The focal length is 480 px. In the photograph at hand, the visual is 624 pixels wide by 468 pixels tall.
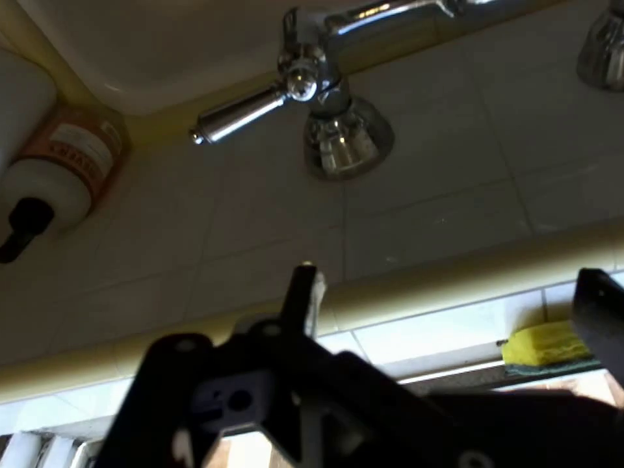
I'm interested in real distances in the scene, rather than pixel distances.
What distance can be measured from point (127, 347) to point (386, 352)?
0.542ft

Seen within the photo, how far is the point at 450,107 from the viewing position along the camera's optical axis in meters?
0.35

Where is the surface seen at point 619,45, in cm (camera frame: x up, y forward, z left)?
(11.9, 28.6, -19.4)

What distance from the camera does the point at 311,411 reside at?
0.09 m

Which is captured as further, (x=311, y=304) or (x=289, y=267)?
(x=289, y=267)

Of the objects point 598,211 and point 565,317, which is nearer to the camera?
point 598,211

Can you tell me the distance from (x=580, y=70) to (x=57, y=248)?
17.30 inches

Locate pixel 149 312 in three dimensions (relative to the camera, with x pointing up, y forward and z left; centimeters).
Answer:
(-5.3, 32.7, 10.7)

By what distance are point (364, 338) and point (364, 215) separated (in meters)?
0.08

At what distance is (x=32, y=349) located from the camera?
0.35m

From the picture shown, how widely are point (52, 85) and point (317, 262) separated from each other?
343mm

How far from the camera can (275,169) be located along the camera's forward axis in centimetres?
38.7

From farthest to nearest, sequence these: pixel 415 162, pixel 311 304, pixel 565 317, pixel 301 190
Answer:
pixel 301 190 > pixel 415 162 > pixel 565 317 > pixel 311 304

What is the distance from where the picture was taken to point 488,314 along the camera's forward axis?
0.852ft

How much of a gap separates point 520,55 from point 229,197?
0.26 meters

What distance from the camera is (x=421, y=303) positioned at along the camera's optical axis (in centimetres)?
25.9

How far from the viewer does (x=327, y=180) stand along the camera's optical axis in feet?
1.14

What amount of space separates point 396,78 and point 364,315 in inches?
9.31

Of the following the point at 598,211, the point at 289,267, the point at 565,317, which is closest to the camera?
the point at 598,211

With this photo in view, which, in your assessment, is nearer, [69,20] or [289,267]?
[289,267]

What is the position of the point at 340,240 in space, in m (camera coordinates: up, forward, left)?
(-0.004, 0.301, -0.019)

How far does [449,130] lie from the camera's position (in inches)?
13.12

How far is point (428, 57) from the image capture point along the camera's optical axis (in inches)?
16.37
